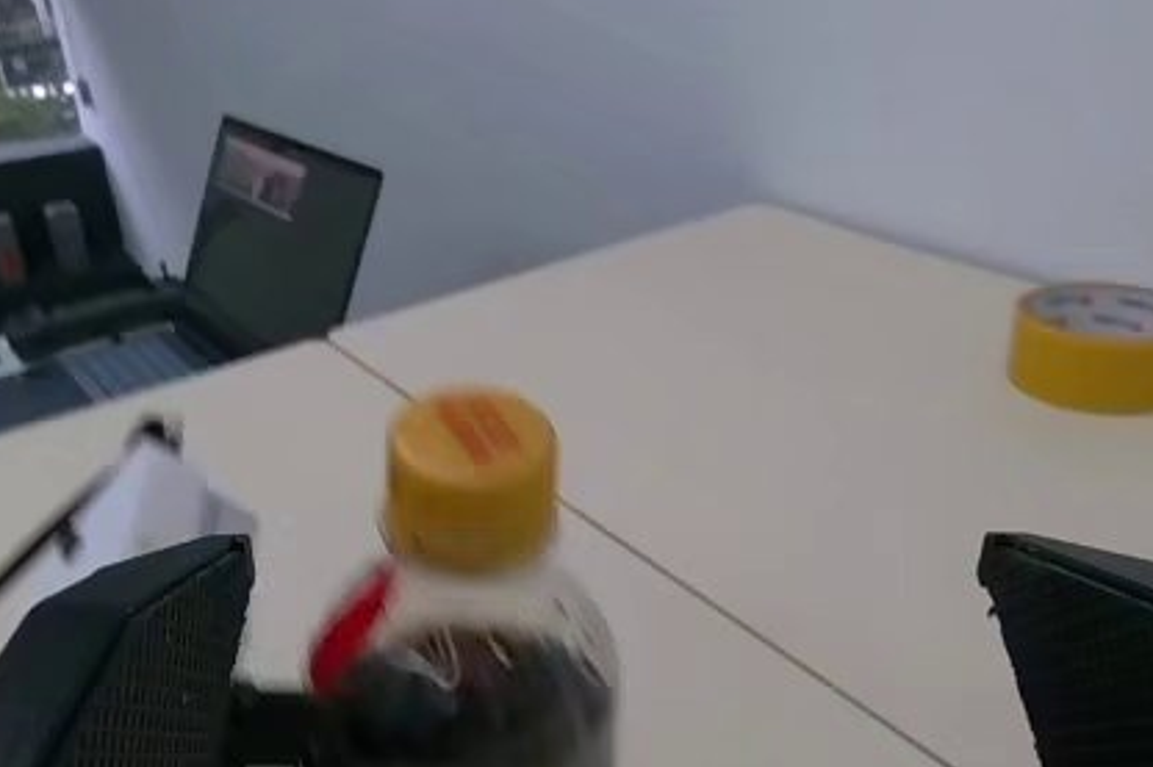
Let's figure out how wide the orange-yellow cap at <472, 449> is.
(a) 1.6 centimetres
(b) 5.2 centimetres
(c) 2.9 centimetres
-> c
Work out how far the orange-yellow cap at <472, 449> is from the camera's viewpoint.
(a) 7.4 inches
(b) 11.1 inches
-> a
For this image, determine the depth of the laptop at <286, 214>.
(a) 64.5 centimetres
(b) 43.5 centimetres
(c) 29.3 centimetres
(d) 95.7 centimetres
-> d
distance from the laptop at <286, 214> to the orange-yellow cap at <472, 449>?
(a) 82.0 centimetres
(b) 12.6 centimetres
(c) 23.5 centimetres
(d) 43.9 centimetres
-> a
